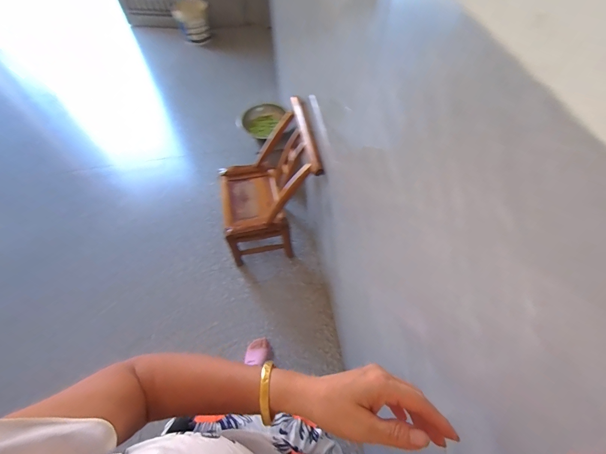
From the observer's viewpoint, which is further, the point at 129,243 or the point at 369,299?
the point at 129,243

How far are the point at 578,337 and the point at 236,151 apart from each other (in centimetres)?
176.5

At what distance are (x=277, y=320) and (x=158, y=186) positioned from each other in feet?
3.367

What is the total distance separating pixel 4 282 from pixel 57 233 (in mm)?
327

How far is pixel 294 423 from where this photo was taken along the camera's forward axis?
39.1cm

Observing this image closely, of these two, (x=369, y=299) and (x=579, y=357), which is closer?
(x=579, y=357)

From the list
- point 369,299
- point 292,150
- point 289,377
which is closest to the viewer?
point 289,377

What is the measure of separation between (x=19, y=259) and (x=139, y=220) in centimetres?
65.6

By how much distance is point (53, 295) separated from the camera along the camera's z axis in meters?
1.639

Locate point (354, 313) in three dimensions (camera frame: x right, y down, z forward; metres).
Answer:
(0.218, 0.369, 1.240)

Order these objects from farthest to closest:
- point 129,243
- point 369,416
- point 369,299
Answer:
point 129,243 → point 369,299 → point 369,416

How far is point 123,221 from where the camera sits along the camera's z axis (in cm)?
157.3

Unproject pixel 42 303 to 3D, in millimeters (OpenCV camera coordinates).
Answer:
(-1441, 423, 1611)

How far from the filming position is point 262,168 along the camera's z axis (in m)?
1.283

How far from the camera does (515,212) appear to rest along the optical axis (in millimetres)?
226

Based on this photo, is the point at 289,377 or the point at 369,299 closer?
the point at 289,377

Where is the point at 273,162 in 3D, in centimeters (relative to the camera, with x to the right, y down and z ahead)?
(-13.3, -29.0, 132.1)

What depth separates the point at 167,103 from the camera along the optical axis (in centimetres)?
198.3

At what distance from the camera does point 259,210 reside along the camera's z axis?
1.192m

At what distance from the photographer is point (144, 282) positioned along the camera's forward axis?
1325mm

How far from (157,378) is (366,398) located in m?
0.213

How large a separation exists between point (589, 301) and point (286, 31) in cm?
195.8

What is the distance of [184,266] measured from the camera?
136.4cm
